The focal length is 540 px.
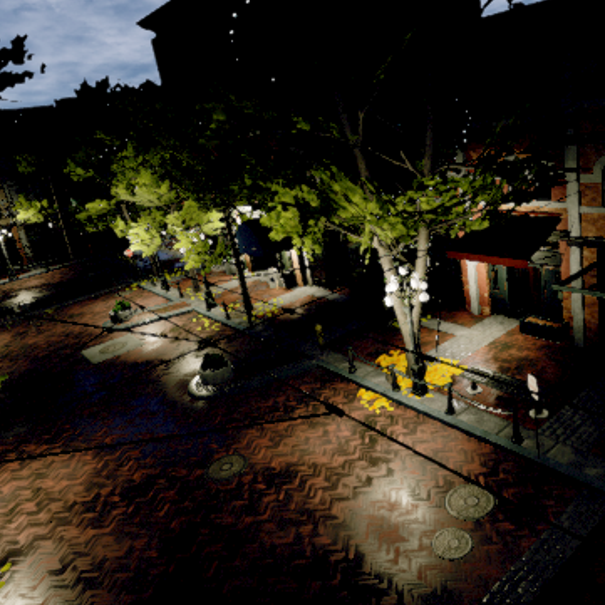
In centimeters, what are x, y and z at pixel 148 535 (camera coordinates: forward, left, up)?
(1220, 311, -486)

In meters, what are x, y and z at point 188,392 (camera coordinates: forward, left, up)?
(17.87, 3.43, -2.81)

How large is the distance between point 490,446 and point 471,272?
25.6 ft

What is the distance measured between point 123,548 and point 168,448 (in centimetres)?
349

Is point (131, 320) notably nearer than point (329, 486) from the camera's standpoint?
No

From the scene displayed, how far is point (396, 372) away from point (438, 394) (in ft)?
4.20

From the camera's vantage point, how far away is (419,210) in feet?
39.9

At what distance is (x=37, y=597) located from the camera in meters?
11.3

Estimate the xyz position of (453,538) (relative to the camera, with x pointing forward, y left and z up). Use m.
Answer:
(9.96, -2.88, -4.38)

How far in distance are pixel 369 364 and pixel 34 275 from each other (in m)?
32.3

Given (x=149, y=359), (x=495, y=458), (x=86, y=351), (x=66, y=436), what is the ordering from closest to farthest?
(x=495, y=458)
(x=66, y=436)
(x=149, y=359)
(x=86, y=351)

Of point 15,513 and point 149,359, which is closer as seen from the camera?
point 15,513

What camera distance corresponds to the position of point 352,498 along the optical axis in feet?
38.3

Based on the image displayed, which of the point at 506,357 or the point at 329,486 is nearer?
the point at 329,486

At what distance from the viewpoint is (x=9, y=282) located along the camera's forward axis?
4058 centimetres

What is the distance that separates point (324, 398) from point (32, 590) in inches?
306

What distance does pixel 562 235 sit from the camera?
577 inches

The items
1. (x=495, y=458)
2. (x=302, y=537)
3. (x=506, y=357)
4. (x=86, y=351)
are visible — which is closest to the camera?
(x=302, y=537)

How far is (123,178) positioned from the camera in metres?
26.4

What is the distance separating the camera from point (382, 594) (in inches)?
366

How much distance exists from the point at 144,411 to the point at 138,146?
14195mm

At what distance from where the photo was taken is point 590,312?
14614mm

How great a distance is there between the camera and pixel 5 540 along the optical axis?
43.4 feet
